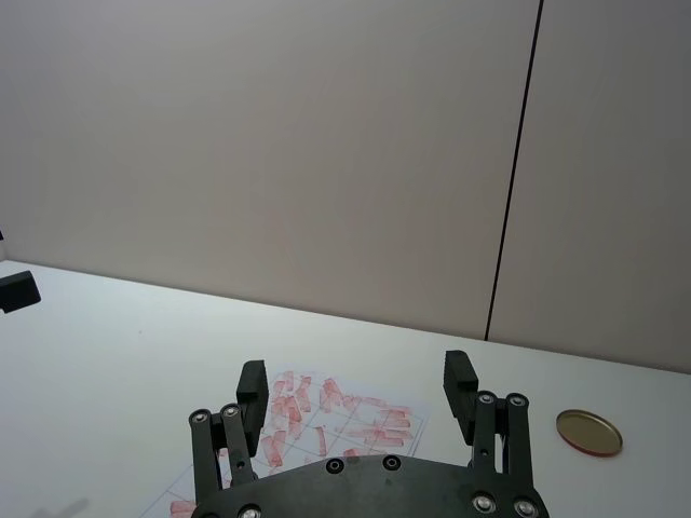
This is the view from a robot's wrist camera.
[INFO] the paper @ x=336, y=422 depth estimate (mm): 484
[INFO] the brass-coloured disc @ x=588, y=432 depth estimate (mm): 471
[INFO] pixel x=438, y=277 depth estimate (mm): 626
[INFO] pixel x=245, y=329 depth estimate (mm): 651
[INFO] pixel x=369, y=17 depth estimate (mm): 522
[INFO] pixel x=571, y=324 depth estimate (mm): 595
